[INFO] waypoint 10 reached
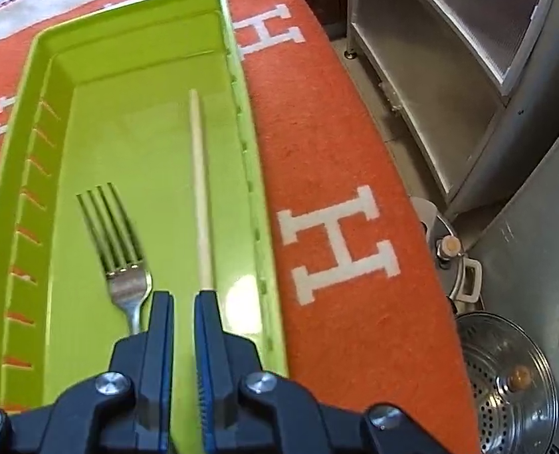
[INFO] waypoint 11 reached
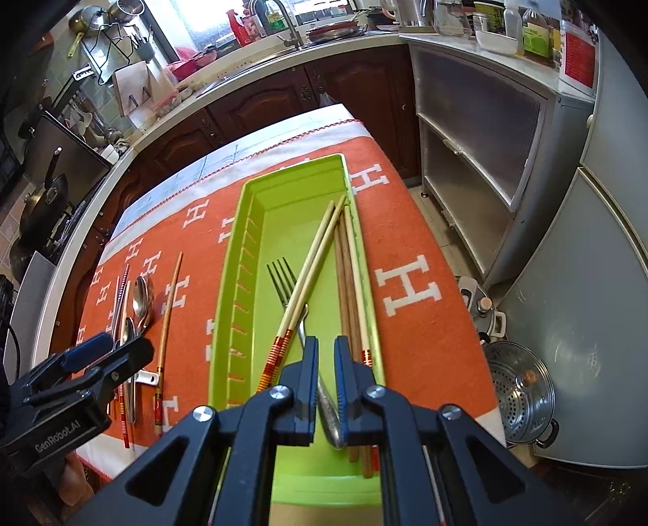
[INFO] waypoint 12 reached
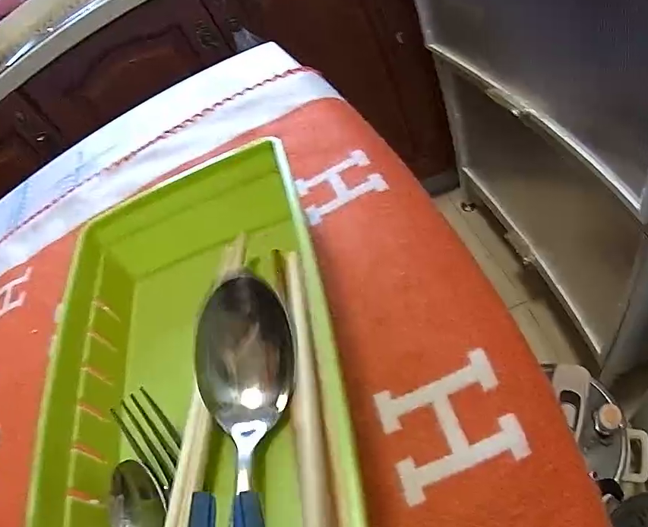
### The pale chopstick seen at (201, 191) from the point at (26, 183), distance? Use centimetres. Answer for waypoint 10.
9 cm

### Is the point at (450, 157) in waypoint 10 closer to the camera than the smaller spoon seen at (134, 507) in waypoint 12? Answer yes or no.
no

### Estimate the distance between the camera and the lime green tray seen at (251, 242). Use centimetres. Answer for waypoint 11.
25 cm

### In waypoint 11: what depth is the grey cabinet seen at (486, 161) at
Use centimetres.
48 cm

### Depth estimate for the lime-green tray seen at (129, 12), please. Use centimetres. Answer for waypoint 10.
20 cm

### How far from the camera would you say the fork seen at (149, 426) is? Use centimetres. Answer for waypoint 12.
18 cm

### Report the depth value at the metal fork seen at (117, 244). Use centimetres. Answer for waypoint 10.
18 cm

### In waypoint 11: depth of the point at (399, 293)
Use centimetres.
19 cm

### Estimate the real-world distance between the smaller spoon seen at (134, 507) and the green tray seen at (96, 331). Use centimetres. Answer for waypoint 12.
9 cm

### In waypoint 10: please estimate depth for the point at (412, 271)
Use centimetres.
17 cm

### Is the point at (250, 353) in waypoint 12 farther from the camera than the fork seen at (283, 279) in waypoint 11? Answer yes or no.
no

